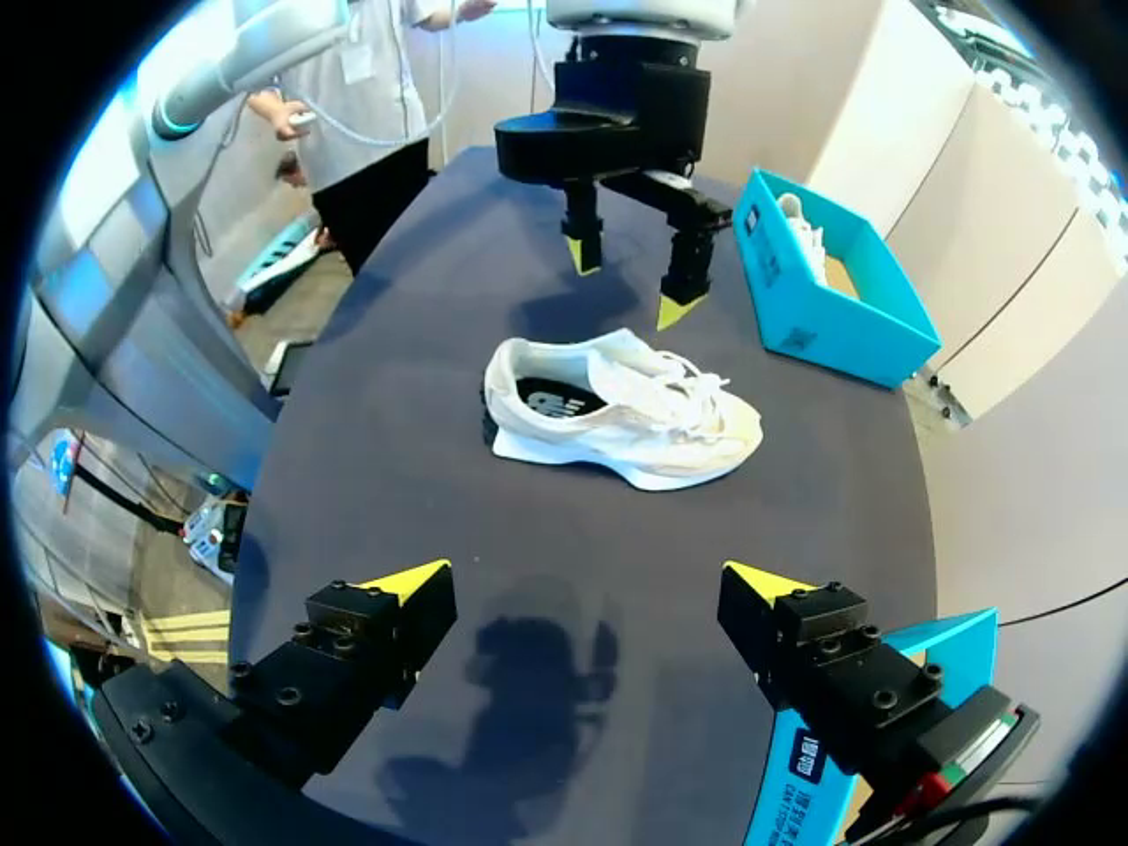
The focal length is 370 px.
> A curtain drawn across the picture starting from the left side would cover which first, the shoe at x=624, y=406 or the teal shoebox at x=864, y=325?
the shoe
> Cropping steadily from the left border, which object starts losing pixels first: the teal shoebox at x=864, y=325 or the shoe at x=624, y=406?
the shoe
